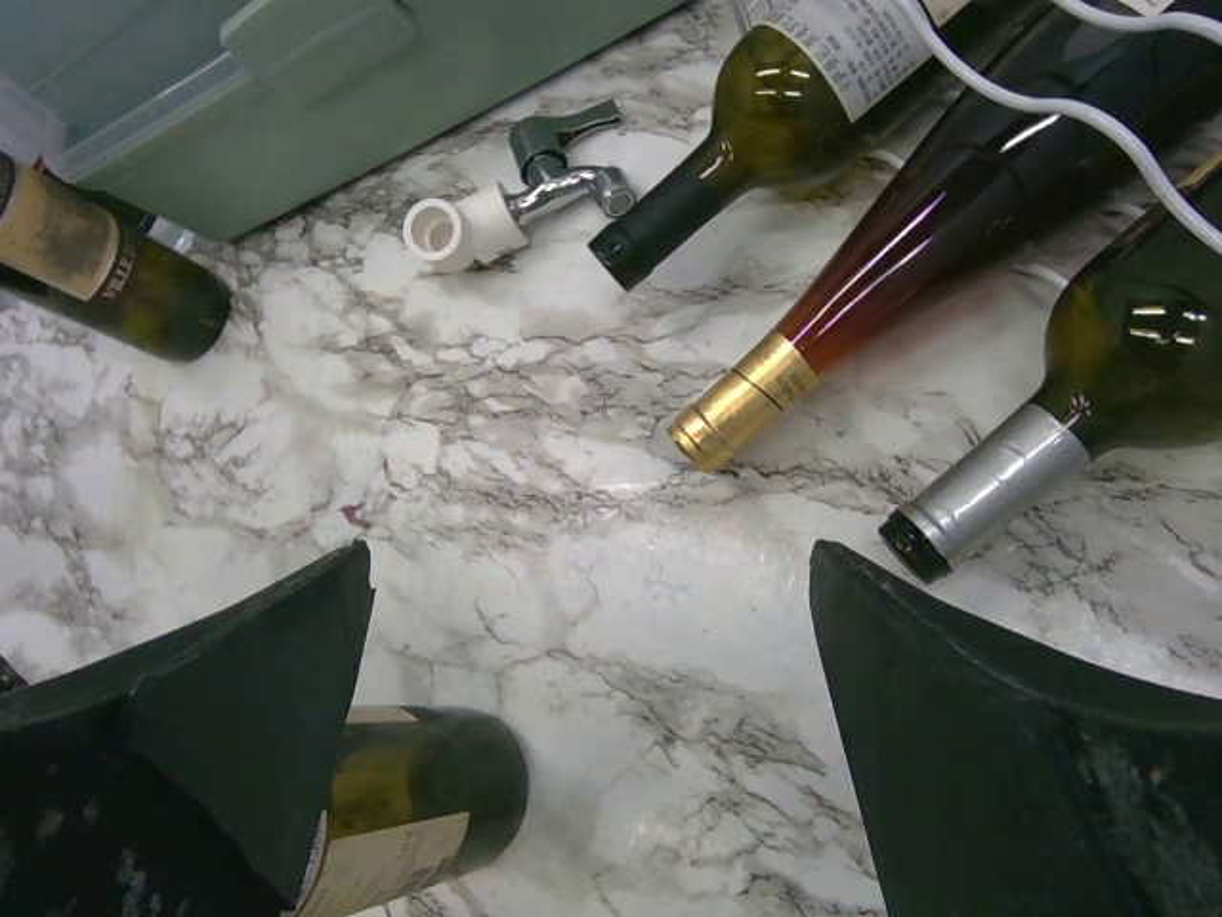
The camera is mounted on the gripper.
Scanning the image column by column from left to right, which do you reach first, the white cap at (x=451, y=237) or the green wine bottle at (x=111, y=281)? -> the green wine bottle
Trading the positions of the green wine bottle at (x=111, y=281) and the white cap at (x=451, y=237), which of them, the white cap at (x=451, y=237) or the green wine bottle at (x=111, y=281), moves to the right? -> the green wine bottle
